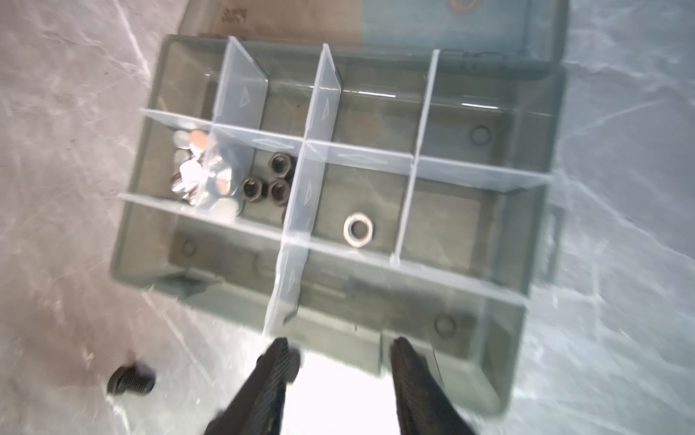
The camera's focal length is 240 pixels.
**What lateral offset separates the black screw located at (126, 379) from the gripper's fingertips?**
Left: 19.9 cm.

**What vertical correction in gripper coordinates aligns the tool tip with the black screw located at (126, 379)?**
Down: 14.9 cm.

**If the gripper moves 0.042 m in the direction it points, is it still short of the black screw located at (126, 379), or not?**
Yes.

